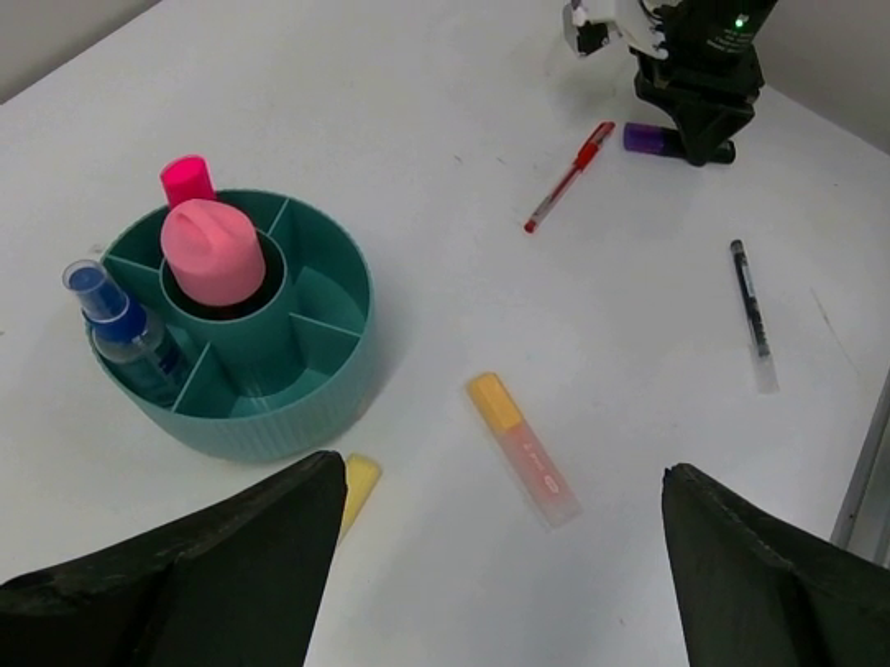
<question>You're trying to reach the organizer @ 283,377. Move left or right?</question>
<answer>left</answer>
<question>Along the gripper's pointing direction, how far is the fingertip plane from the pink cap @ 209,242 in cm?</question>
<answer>15.8</answer>
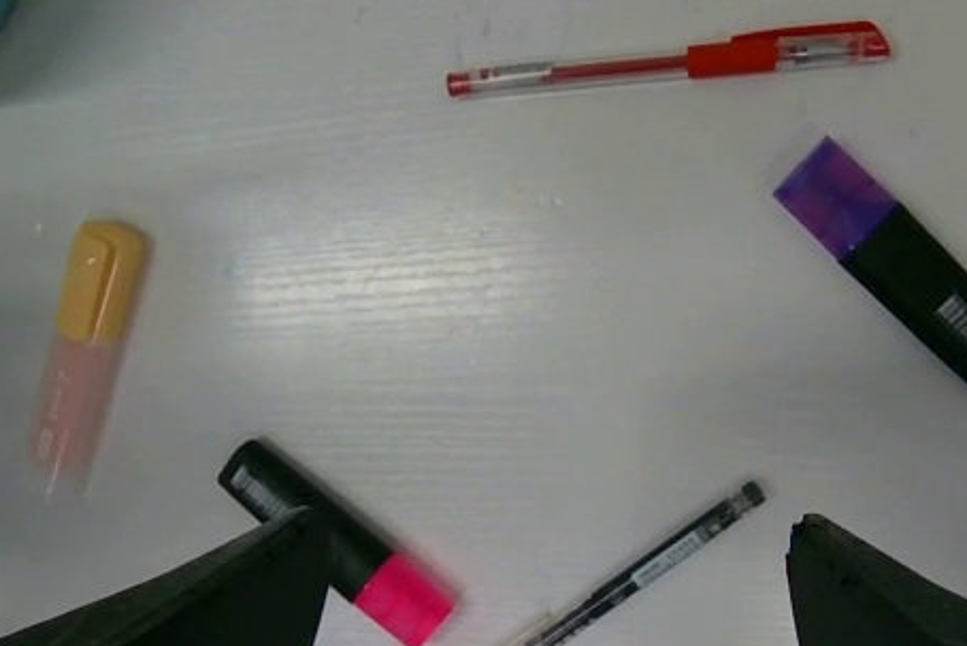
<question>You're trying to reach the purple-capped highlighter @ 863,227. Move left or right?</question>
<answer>right</answer>
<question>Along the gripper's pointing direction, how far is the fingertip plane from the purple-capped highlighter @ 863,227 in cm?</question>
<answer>14.7</answer>
